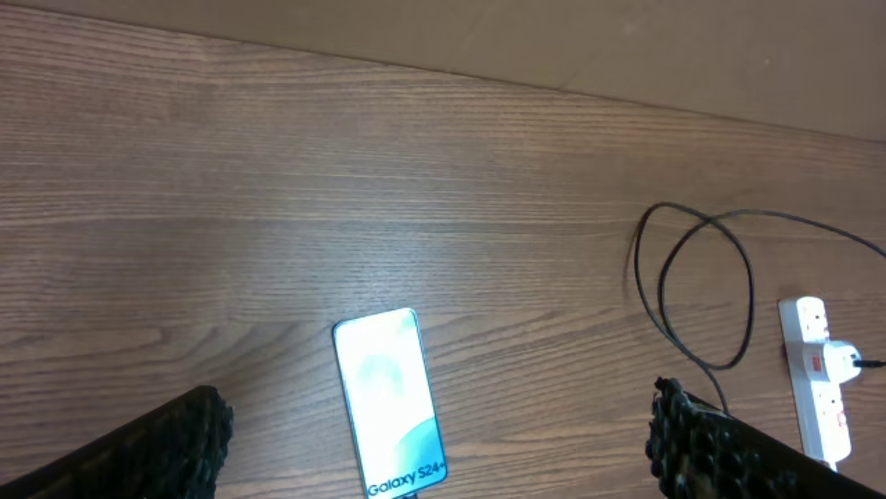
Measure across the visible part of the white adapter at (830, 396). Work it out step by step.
True size ~ 20.7 cm
Endpoints: (813, 297), (841, 459)
Size in the image = sqrt((841 - 813)**2 + (459 - 297)**2) = 164 px
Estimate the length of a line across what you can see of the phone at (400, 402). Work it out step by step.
True size ~ 7.3 cm
Endpoints: (350, 413), (431, 396)
Size in the image = sqrt((431 - 350)**2 + (413 - 396)**2) = 83 px
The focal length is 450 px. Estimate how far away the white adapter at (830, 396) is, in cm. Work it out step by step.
Depth = focal length * true size / size in the image = 450 * 20.7 / 164 = 56.8 cm
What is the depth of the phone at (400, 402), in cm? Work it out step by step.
Depth = focal length * true size / size in the image = 450 * 7.3 / 83 = 39.6 cm
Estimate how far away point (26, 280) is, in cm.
32.7
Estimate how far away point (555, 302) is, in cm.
48.5
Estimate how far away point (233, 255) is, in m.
0.38
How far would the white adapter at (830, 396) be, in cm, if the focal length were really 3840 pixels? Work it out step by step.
Depth = focal length * true size / size in the image = 3840 * 20.7 / 164 = 484.7 cm
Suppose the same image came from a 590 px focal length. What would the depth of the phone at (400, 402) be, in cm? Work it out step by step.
Depth = focal length * true size / size in the image = 590 * 7.3 / 83 = 51.9 cm
